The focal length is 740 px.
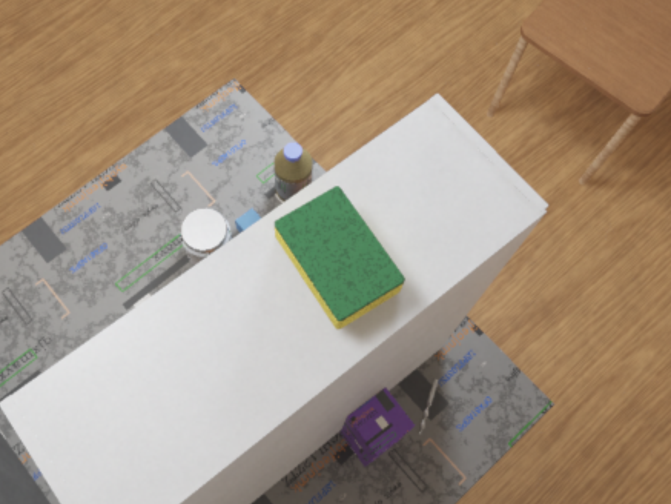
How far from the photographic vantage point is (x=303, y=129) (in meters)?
2.48

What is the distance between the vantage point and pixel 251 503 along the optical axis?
1.18 m

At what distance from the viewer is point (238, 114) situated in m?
1.44

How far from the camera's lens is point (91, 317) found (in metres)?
1.28

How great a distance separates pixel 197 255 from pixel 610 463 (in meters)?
1.48

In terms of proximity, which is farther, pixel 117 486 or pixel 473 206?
pixel 473 206

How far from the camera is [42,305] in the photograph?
1285 mm

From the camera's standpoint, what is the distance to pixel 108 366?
663 millimetres

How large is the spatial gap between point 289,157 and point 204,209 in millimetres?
172

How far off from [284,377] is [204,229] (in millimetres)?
624

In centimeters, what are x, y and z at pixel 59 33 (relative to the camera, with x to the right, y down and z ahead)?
(-98.9, -78.1, 257.2)

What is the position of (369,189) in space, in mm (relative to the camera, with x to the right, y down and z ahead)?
(33, -63, 737)

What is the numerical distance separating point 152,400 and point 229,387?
6.9cm

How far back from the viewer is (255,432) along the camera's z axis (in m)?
0.65

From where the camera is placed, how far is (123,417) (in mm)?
648
